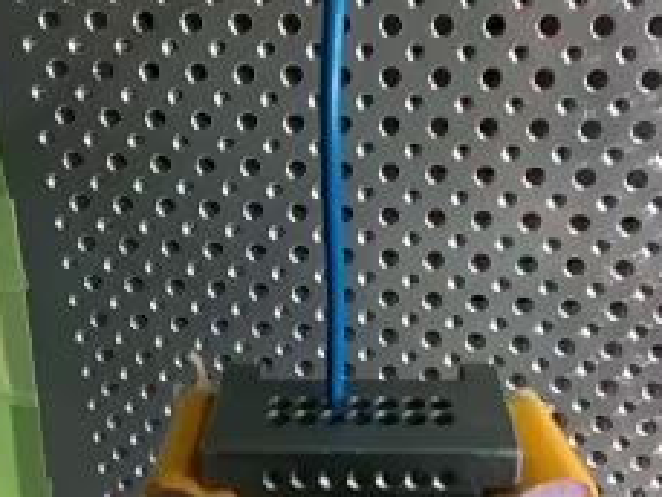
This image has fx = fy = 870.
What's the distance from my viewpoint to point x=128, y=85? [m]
0.37 m.

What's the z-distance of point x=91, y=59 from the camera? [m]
0.37 m.

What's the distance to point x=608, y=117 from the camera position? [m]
0.34 m.

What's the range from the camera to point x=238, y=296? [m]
0.40 m.

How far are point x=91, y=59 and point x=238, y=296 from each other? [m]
0.12 m.

